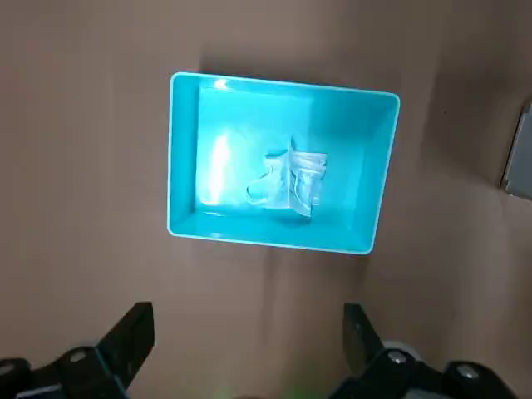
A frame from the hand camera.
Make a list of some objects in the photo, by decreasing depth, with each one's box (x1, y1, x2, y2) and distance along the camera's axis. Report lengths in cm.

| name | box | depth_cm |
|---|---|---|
| light blue face mask | [247, 148, 327, 217] | 56.4 |
| blue plastic bin | [167, 72, 400, 254] | 56.0 |

